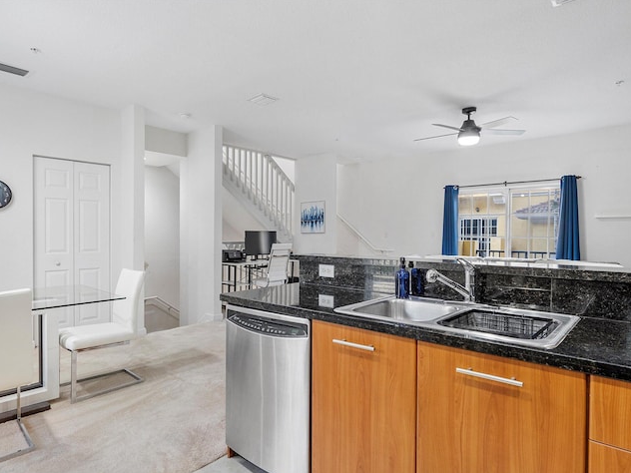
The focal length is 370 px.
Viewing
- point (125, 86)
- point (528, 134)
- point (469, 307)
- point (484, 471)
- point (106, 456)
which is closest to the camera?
point (484, 471)

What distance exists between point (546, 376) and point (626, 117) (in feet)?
17.6

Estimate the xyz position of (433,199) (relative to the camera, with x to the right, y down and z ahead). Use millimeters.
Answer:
(2285, -724, 7068)

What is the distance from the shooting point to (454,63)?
3266 mm

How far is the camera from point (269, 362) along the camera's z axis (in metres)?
1.68

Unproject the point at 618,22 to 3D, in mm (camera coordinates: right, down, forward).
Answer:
(2130, -1506, 2568)

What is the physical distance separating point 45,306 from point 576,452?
2.85 metres

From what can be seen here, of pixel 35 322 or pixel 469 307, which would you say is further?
pixel 35 322

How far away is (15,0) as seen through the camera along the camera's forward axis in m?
2.37

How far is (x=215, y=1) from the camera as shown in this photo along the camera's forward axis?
240 cm

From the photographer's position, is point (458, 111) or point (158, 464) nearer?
point (158, 464)

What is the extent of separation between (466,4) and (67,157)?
4.21 meters

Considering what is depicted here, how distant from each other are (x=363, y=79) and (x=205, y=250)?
3.08 meters

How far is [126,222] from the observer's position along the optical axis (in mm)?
4432

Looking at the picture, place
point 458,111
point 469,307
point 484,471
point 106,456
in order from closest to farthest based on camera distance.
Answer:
point 484,471 → point 469,307 → point 106,456 → point 458,111

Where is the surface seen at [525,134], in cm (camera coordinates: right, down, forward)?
(318, -155, 553)

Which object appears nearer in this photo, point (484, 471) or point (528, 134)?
point (484, 471)

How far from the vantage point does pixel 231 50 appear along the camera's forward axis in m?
3.03

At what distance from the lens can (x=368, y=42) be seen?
2.91 metres

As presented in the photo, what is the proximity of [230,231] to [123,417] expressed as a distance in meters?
5.92

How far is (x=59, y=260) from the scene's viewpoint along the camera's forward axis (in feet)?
13.5

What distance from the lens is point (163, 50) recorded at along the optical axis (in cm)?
303

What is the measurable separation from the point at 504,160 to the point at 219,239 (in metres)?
4.85
